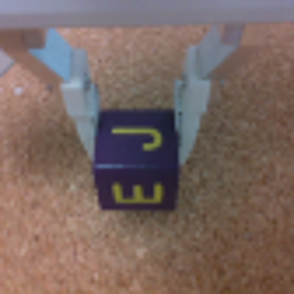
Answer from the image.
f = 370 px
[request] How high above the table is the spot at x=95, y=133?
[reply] 7 centimetres
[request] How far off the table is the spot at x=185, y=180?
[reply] 0 centimetres
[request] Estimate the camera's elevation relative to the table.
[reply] 20 centimetres
